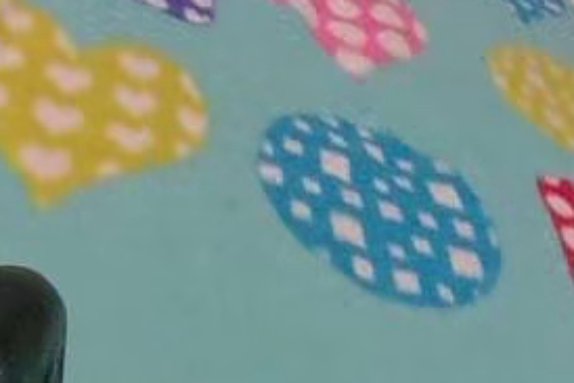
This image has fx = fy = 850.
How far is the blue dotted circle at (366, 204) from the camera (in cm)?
40.3
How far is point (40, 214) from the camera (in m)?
0.306
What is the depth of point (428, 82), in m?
0.519
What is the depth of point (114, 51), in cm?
39.6
